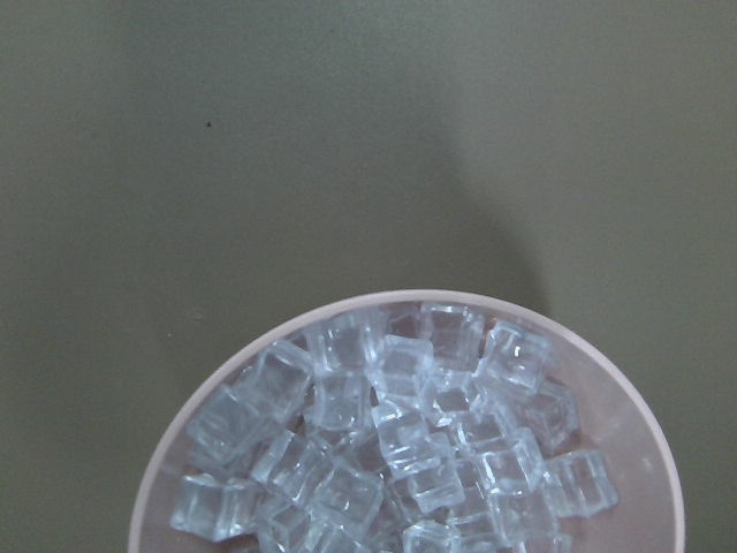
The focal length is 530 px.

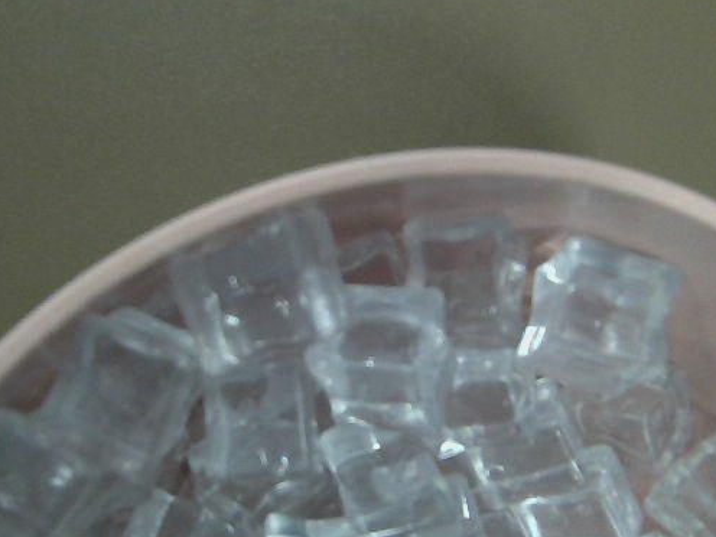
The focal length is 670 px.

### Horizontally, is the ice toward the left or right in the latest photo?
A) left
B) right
B

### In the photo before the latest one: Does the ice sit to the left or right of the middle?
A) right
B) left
A

